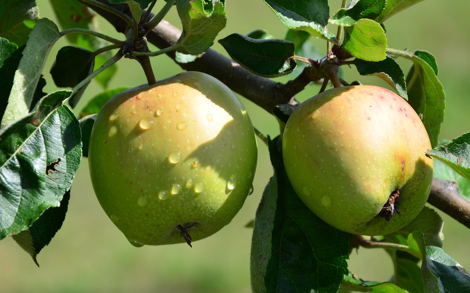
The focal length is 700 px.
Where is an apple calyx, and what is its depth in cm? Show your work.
Location: (390, 206)
Edge pixels: (384, 218), (398, 189)
Apparent size = √((398 − 384)² + (218 − 189)²) = 32 px
Real size ≈ 1.3 cm
Distance = focal length × real size ÷ apparent size = 700 × 1.3 ÷ 32 = 28.4 cm
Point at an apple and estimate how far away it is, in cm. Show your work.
Location: (173, 159)
Edge pixels: (118, 227), (229, 89)
Apparent size = √((229 − 118)² + (227 − 89)²) = 177 px
Real size ≈ 7.4 cm
Distance = focal length × real size ÷ apparent size = 700 × 7.4 ÷ 177 = 29.3 cm
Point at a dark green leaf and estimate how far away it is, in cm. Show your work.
Location: (426, 97)
Edge pixels: (416, 55), (437, 144)
Apparent size = √((437 − 416)² + (144 − 55)²) = 91 px
Real size ≈ 4.6 cm
Distance = focal length × real size ÷ apparent size = 700 × 4.6 ÷ 91 = 35.4 cm
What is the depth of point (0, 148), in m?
0.281
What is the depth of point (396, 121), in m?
0.295
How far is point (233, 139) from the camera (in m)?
0.300
